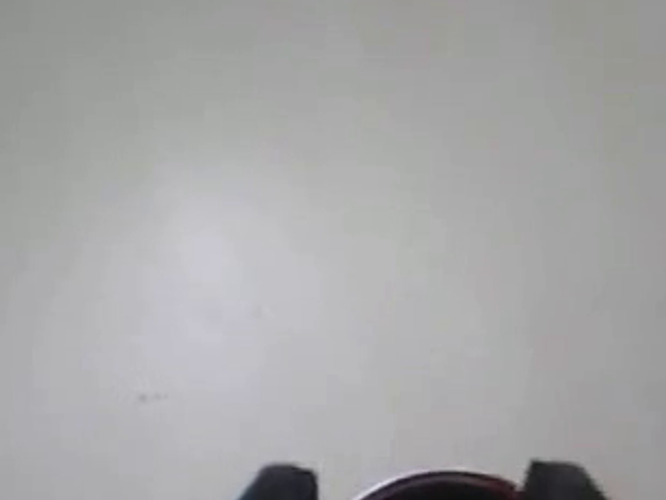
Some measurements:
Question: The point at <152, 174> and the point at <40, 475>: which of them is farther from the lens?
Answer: The point at <152, 174>.

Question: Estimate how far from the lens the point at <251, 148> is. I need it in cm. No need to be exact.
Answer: 39cm.

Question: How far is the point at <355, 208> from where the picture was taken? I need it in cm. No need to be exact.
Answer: 37cm.

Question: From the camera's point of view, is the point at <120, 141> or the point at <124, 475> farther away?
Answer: The point at <120, 141>.

